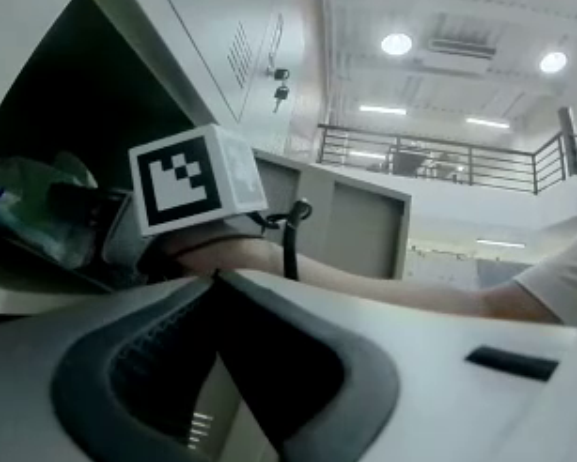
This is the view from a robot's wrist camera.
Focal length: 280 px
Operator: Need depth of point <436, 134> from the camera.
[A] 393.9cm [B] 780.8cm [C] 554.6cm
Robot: C
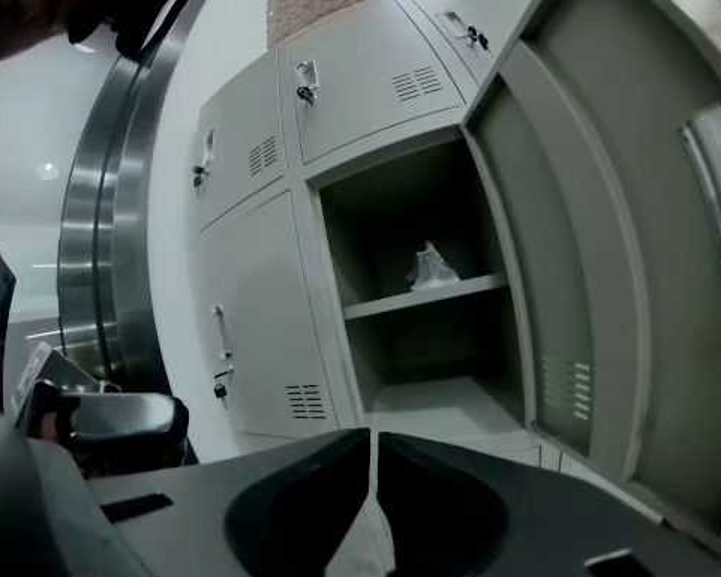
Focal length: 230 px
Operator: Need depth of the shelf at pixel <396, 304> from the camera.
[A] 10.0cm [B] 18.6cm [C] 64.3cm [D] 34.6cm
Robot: D
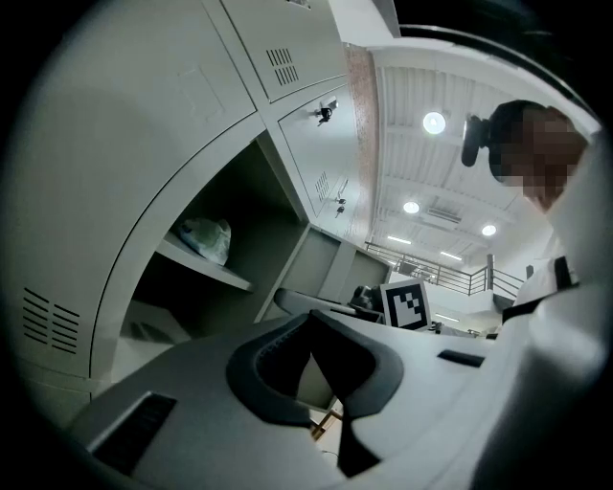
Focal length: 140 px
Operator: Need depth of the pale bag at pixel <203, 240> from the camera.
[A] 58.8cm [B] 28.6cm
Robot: B
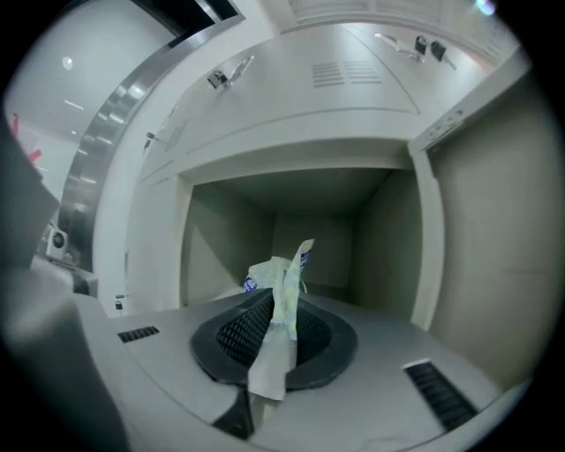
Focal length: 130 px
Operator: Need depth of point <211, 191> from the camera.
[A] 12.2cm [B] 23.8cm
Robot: B
